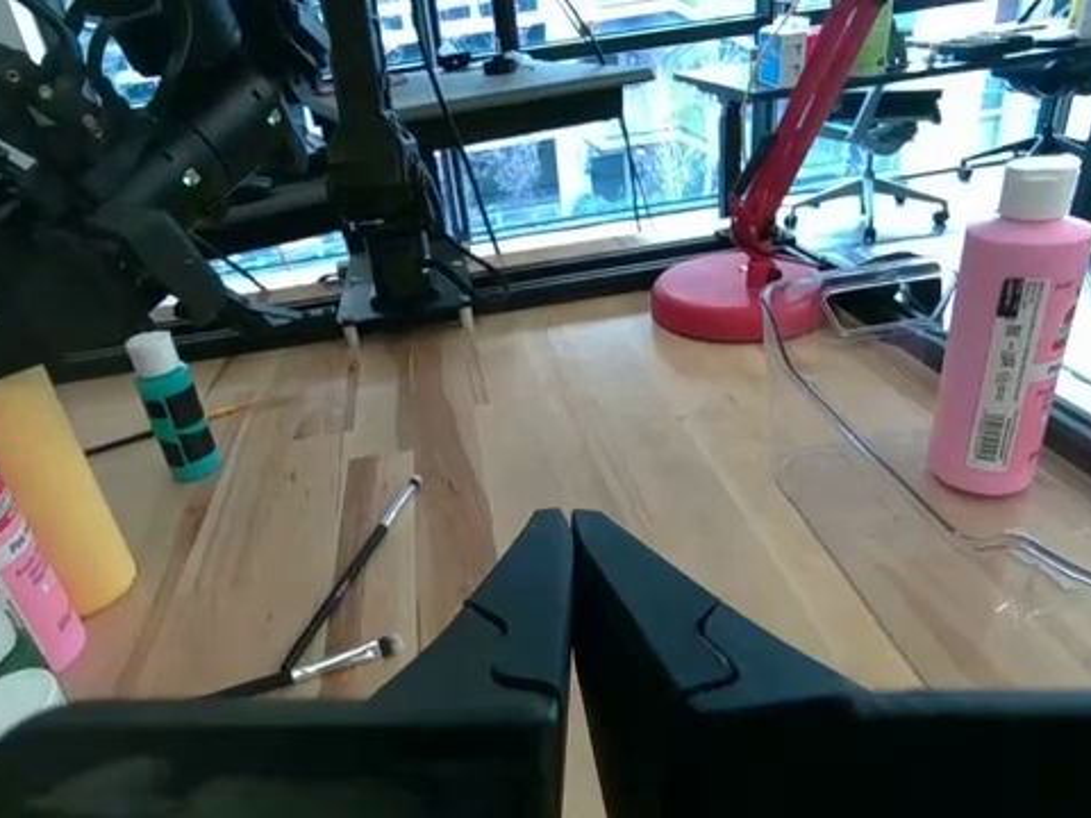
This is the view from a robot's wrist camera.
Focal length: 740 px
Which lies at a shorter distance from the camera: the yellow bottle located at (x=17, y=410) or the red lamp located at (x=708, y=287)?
The yellow bottle

